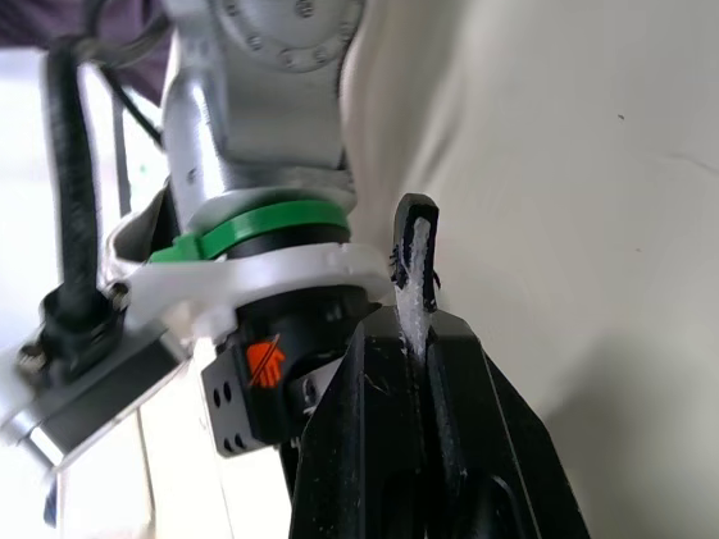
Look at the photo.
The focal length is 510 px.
A straight line from point (146, 329) to the thin white strap at (417, 252) would be 73 mm long.
A straight line from point (30, 388) to point (119, 391) would be 18 mm long.
A straight line from point (685, 185) to point (313, 82) would be 102 mm long.
A straight line from point (547, 338) to point (380, 400) would be 77 mm long.
When the thin white strap at (417, 252) and point (119, 391) are compared by camera distance, the farther is point (119, 391).
Measured from the camera, point (547, 338) is 128 mm away.
Point (685, 185) has a depth from the camera of 104 mm.
From the lens, point (30, 388) is about 107 mm away.
